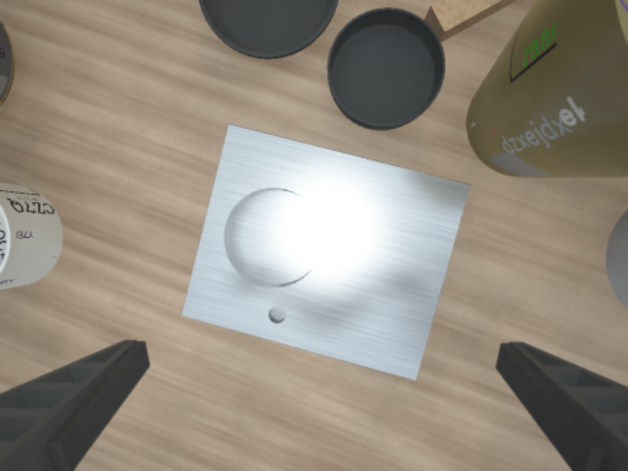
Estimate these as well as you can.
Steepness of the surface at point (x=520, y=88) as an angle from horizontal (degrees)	83 deg
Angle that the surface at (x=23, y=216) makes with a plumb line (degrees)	0 deg
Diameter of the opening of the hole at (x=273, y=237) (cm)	4.5 cm
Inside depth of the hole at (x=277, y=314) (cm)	0.5 cm
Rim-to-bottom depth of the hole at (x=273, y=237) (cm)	1.0 cm
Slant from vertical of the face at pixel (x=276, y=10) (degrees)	90 deg
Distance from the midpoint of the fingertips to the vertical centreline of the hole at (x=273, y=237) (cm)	3.4 cm
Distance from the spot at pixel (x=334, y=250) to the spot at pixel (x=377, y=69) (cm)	8.6 cm
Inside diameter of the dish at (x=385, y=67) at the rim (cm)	4.9 cm
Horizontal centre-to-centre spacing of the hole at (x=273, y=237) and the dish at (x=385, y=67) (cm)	8.9 cm
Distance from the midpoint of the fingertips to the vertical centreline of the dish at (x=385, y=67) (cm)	10.4 cm
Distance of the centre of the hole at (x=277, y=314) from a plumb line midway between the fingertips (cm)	2.3 cm
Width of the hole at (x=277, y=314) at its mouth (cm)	0.8 cm
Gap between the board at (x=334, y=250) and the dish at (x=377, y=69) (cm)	1.4 cm
